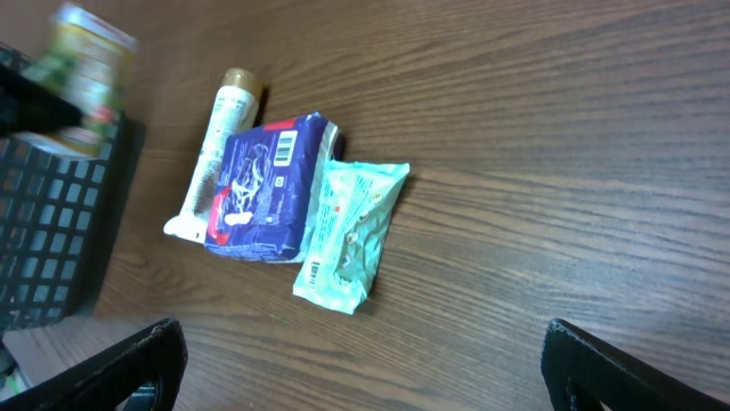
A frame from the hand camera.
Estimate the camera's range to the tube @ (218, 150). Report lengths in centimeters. ~38.8 cm.
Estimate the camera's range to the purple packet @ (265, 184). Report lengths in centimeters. ~32.6 cm.
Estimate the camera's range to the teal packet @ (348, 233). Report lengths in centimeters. ~29.5 cm.
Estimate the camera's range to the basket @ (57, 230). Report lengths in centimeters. ~51.5 cm.
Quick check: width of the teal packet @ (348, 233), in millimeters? ~58 mm.
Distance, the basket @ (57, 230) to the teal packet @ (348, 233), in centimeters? ~47.2 cm.
